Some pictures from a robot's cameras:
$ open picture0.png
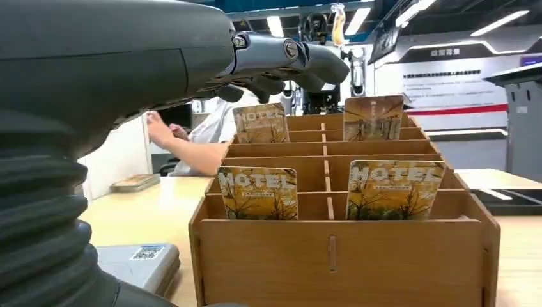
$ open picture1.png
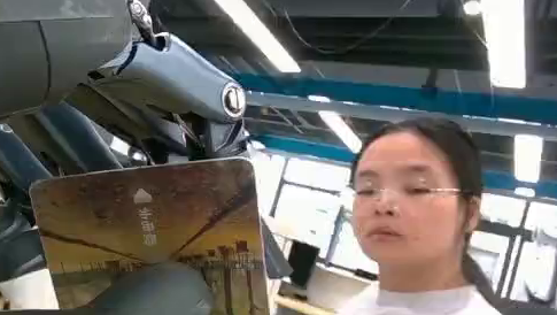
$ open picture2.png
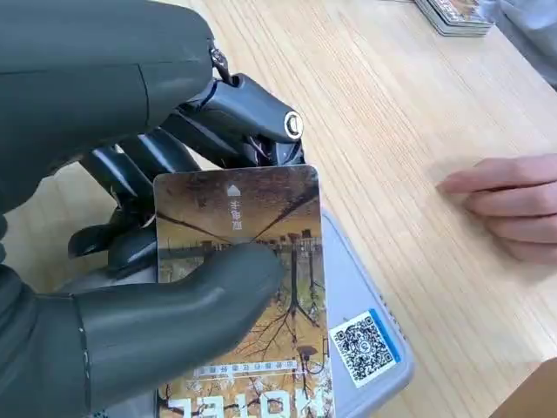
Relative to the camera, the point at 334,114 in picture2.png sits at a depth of 25.4 cm.
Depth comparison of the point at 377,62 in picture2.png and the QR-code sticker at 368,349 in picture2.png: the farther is the point at 377,62 in picture2.png.
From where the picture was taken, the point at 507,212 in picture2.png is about 22.5 cm away.
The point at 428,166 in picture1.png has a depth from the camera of 68.5 cm.
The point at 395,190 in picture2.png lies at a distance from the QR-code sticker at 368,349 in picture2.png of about 12.3 cm.
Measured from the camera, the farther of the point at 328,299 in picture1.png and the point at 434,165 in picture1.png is the point at 328,299 in picture1.png.
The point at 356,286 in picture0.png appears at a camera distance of 18.5 cm.
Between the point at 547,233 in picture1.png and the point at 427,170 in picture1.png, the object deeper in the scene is the point at 547,233 in picture1.png.
